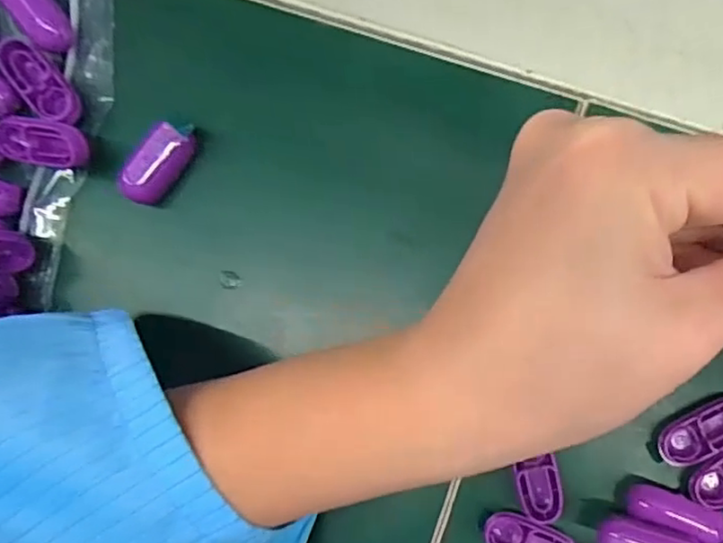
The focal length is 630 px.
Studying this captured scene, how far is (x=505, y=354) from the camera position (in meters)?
0.139

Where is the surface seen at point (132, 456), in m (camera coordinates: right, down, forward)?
(-0.057, 0.048, 0.163)

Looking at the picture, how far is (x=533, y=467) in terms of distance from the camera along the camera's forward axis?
205mm

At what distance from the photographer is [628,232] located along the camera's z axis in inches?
5.09

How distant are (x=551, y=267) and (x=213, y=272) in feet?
0.488

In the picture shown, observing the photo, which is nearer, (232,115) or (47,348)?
(47,348)

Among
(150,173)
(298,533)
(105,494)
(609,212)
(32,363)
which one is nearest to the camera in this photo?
(609,212)

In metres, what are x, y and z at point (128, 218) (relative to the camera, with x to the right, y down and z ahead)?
(-0.086, -0.018, 0.258)

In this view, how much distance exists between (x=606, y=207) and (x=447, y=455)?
0.068m

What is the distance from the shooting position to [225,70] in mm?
256

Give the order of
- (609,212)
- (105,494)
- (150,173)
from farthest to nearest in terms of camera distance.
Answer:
(150,173), (105,494), (609,212)

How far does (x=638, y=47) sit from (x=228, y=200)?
161 mm

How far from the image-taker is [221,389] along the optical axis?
174 mm

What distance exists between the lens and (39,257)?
259 mm

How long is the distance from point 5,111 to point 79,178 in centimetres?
3.1

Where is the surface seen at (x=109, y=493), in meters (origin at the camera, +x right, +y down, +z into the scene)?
(-0.063, 0.057, 0.164)

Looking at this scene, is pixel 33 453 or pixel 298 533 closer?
pixel 33 453

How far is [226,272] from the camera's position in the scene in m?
0.248

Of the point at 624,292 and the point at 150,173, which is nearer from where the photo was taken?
the point at 624,292

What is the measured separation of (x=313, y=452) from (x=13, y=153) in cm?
17.5

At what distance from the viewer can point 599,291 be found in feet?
0.435

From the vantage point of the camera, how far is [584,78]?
22.9cm

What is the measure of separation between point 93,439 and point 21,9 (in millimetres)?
172
